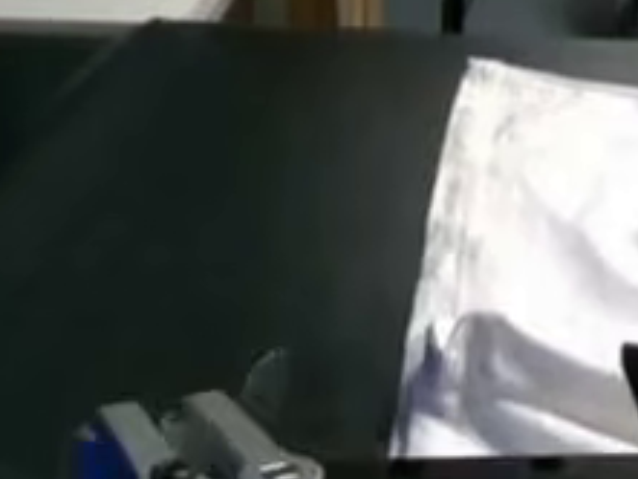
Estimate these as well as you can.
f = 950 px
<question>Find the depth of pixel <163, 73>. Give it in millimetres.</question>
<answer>Close to 531 millimetres.</answer>
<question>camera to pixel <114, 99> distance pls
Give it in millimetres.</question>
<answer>504 millimetres.</answer>
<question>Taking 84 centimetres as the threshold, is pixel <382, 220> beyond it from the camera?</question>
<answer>No</answer>
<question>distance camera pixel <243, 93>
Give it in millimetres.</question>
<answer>507 millimetres from the camera.</answer>
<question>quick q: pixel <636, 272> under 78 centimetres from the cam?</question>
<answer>Yes</answer>
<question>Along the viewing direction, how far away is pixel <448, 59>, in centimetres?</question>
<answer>Somewhere near 54 centimetres.</answer>
